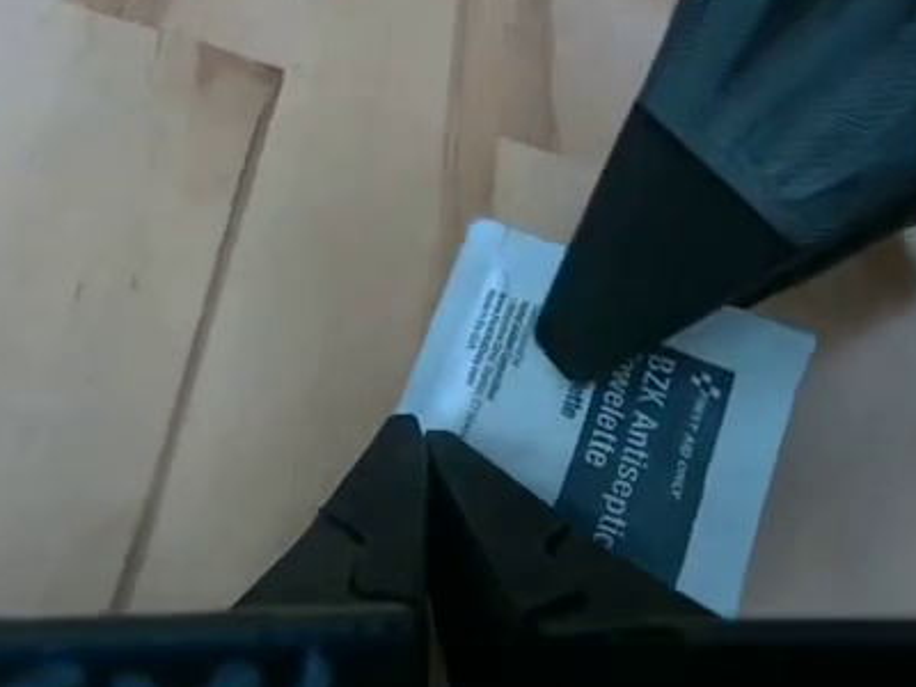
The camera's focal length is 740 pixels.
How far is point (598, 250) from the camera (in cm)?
9.5
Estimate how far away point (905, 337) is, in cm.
12.9
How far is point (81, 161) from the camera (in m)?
0.099
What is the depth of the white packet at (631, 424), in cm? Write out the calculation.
True span ≈ 5.0 cm
Edges: (423, 348), (771, 476)
Apparent span = √((771 − 423)² + (476 − 348)²) = 371 px
Distance = focal length × true span / apparent span = 740 × 5.0 / 371 = 10.0 cm
